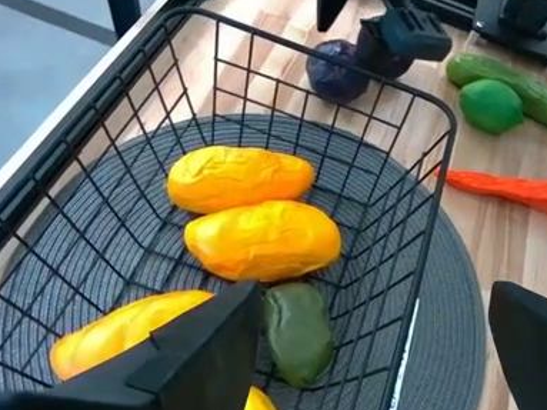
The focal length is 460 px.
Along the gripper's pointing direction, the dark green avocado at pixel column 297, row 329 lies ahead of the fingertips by 0.169 meters.
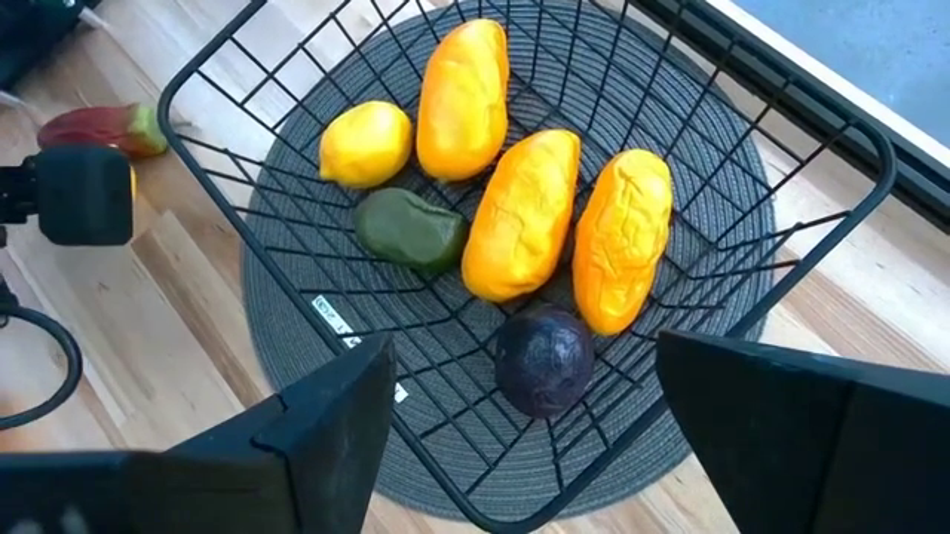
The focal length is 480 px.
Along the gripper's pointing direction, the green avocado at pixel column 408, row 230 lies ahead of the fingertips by 0.194 meters.
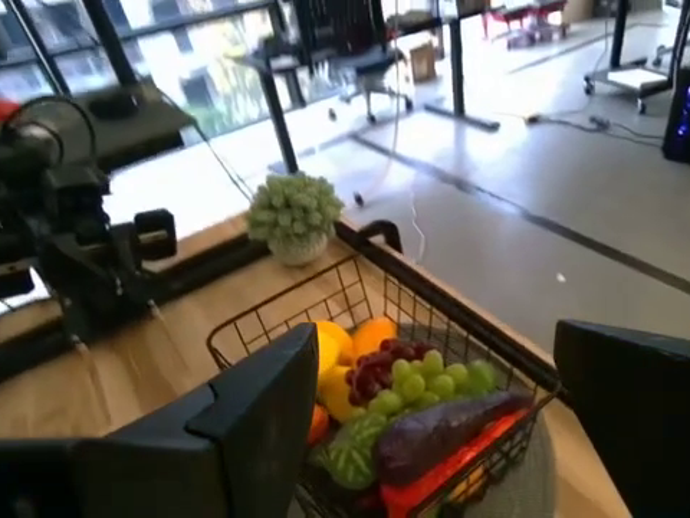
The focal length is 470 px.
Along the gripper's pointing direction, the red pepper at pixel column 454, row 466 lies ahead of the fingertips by 0.174 meters.
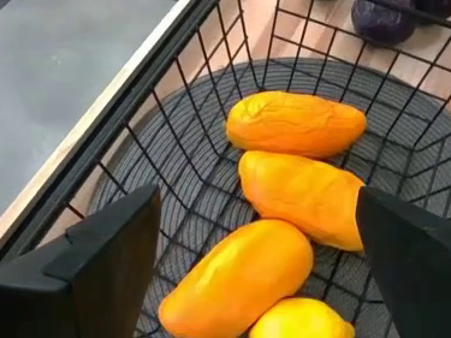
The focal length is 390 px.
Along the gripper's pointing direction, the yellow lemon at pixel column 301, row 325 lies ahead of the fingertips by 0.089 meters.
